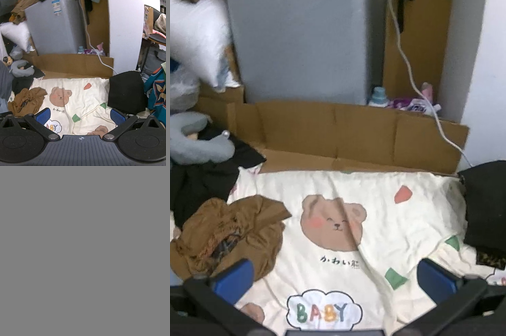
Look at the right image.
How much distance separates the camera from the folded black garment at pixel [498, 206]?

approximately 62.2 centimeters

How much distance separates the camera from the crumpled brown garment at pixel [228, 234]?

approximately 60.5 centimeters

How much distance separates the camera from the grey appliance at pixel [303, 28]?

approximately 72.0 centimeters

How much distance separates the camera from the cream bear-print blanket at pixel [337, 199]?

approximately 77.4 centimeters

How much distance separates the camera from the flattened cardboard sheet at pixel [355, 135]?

approximately 88.1 centimeters

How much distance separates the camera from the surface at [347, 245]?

approximately 65.9 centimeters

